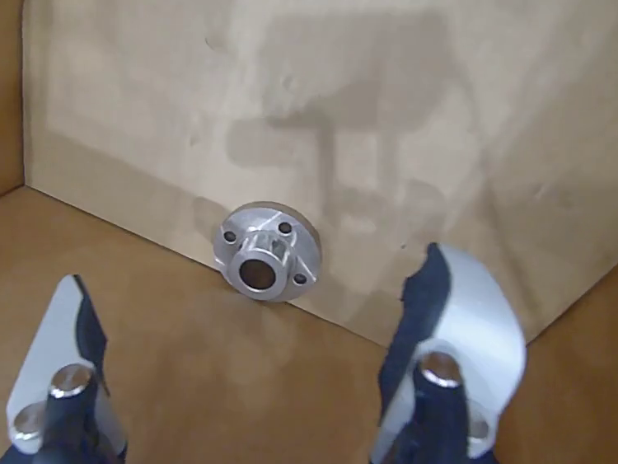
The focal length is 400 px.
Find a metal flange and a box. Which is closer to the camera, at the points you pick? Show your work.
Metal flange: at (264, 253), depth ≈ 19.1 cm
Box: at (325, 10), depth ≈ 14.3 cm
Compare the depths: 14.3 < 19.1
Closer: box
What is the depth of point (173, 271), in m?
0.218
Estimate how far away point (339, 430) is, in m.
0.179
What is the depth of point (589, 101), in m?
0.133
